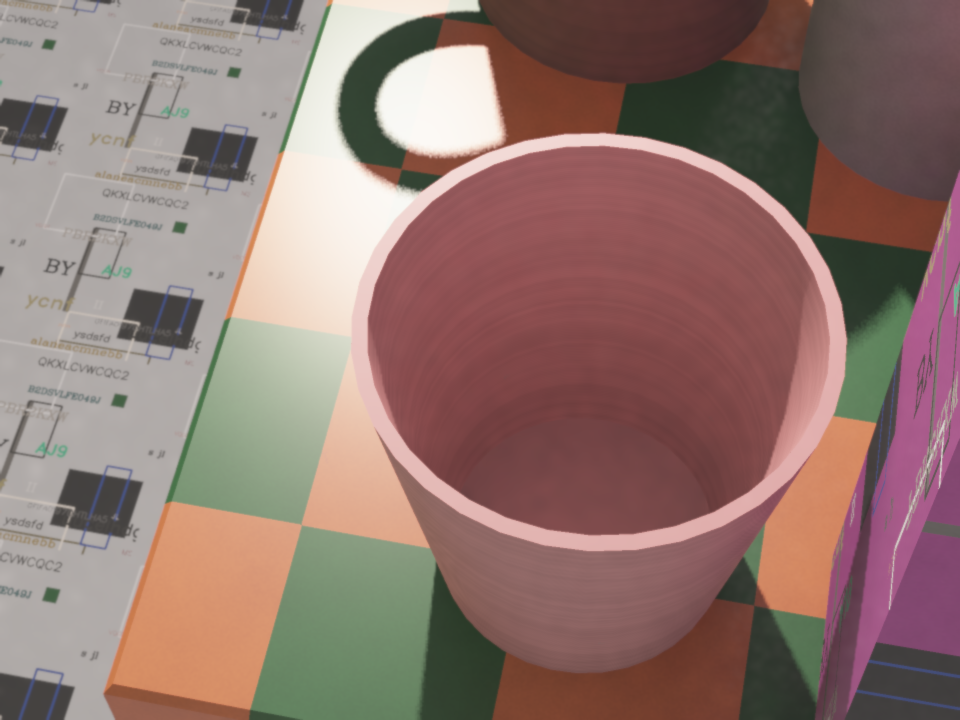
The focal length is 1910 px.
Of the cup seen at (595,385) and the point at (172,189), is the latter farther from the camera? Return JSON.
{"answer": true}
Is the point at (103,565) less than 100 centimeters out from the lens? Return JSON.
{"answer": false}
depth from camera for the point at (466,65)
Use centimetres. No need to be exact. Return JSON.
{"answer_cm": 50}
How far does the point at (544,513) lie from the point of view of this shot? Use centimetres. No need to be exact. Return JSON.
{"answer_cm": 43}
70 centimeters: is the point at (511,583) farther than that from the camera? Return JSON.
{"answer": false}
